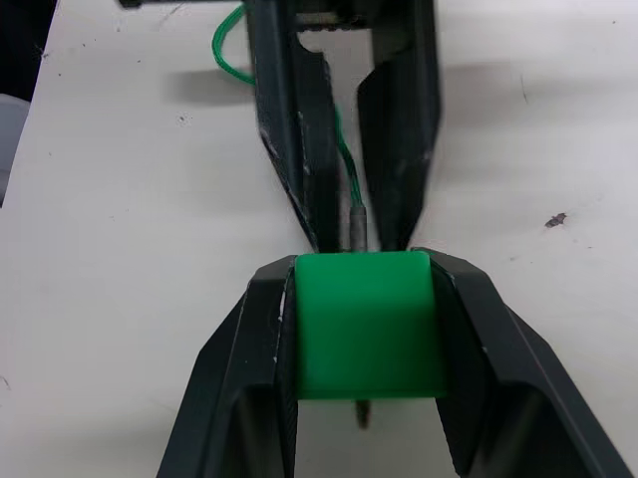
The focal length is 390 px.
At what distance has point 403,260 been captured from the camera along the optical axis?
79 millimetres

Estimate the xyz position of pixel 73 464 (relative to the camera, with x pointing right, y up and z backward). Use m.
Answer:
(-0.054, -0.050, -0.085)

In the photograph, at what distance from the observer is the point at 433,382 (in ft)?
0.229

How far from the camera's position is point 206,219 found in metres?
0.108

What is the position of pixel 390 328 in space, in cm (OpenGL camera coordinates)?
(1.3, -1.7, -7.3)

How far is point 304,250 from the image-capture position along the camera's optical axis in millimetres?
103

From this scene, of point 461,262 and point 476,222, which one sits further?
point 476,222

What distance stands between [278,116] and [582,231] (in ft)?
0.289

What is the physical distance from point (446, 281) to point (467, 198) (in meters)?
0.043

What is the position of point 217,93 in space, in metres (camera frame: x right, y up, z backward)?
(-0.033, 0.046, -0.126)

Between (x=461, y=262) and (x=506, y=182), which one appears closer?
(x=461, y=262)

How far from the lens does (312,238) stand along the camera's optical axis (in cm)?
9.2

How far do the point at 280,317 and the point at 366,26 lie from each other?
3.26 inches

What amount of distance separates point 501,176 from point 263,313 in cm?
8.2

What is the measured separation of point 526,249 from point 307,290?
6.4 cm

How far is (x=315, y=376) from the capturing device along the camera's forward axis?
7.1 centimetres

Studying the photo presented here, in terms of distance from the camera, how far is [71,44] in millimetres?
139

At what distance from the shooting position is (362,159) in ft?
0.356

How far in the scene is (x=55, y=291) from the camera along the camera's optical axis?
0.102 metres

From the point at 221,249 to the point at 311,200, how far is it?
0.031 metres

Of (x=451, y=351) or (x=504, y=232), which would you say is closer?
(x=451, y=351)
